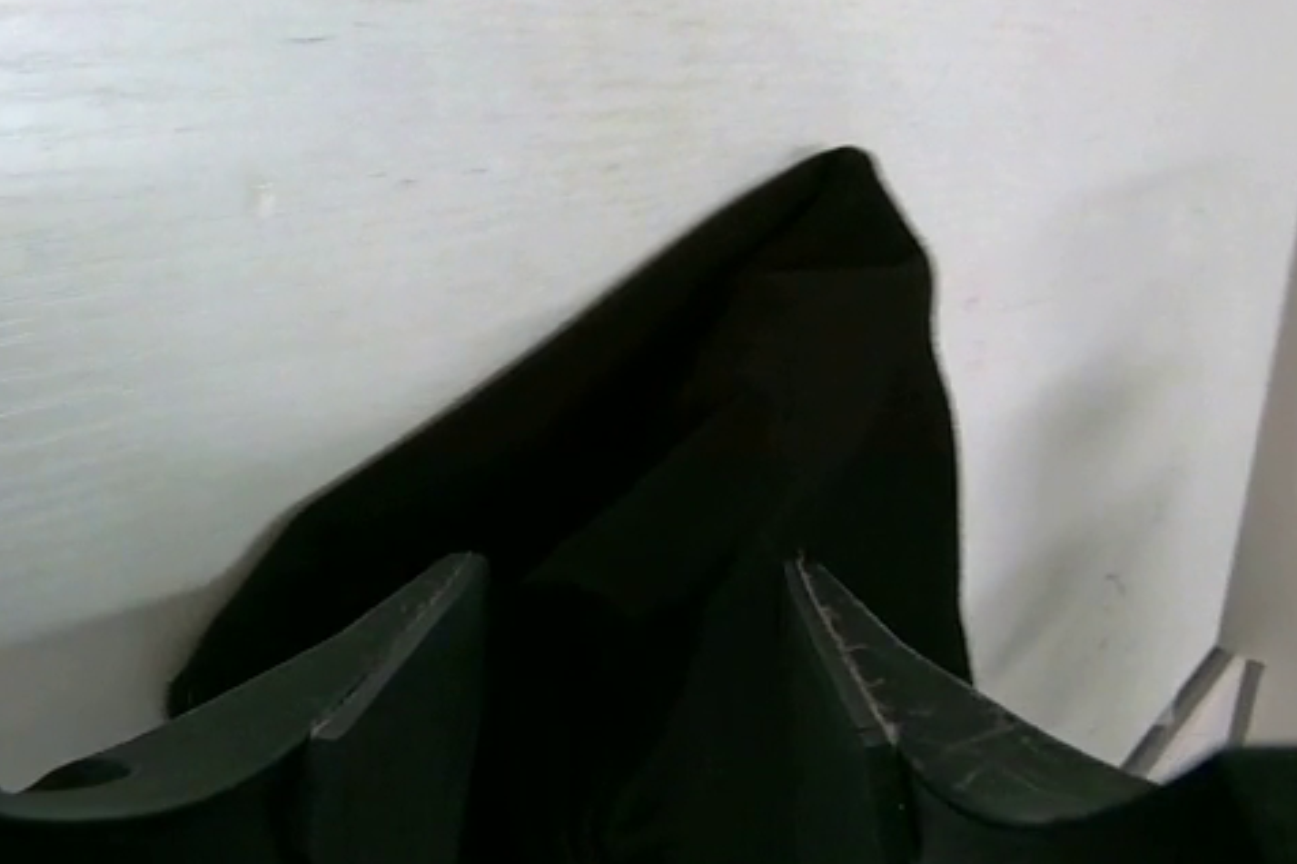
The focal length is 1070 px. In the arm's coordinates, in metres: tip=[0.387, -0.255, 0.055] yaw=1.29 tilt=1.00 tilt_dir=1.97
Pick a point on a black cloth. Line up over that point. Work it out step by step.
Black cloth: at (745, 372)
Where the gripper would land: (445, 514)
Offset right in the picture ≈ 0.070 m
Offset up in the picture ≈ 0.012 m
Picture right, in the arm's axes = (cos(yaw), sin(yaw)) = (cos(1.29), sin(1.29)) = (0.277, 0.961)
Picture up, in the arm's axes = (-sin(yaw), cos(yaw)) = (-0.961, 0.277)
Move = offset right × picture right + offset up × picture up = 0.070 × (0.277, 0.961) + 0.012 × (-0.961, 0.277) = (0.008, 0.071) m
Target = tip + move = (0.387, -0.255) + (0.008, 0.071) = (0.395, -0.184) m
Length of the move = √(0.008² + 0.071²) = 0.071 m
Lined up before the move (within 0.02 m)? 0.071 ≥ 0.02, so no
